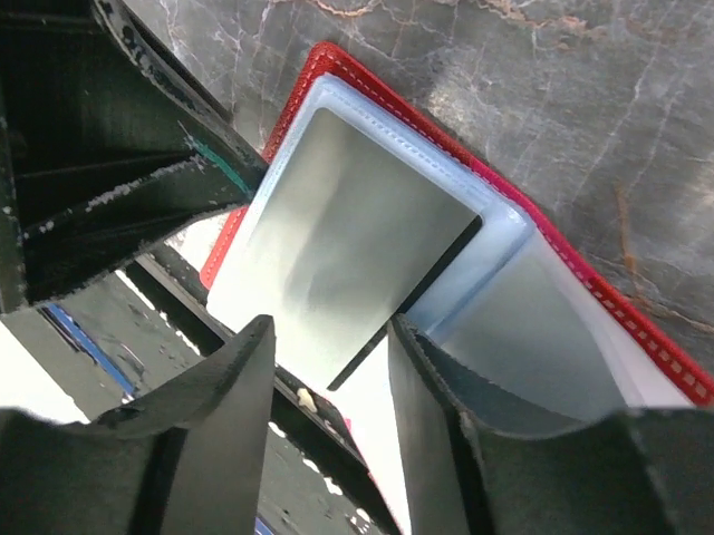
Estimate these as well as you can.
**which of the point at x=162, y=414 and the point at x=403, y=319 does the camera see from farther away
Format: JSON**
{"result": "point at x=403, y=319"}

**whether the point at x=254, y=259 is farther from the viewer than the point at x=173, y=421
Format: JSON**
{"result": true}

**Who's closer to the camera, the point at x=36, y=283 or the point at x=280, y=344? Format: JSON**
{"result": "point at x=36, y=283"}

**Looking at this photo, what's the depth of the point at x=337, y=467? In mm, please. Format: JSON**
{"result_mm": 201}

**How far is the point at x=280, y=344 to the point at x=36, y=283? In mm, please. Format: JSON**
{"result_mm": 80}

